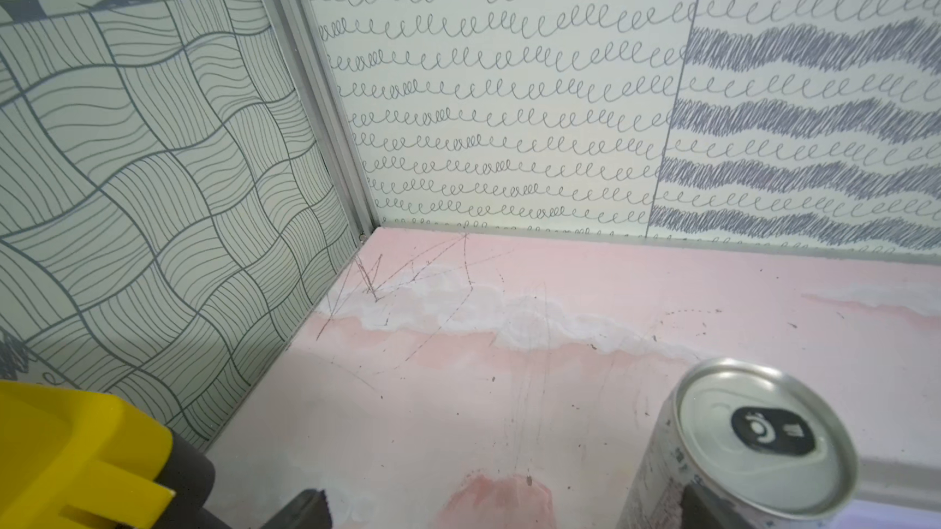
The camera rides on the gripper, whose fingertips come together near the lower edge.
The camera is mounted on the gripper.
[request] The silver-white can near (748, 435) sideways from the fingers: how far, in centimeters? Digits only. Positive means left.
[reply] -8.1
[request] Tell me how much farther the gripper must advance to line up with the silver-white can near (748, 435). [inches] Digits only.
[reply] 1.1
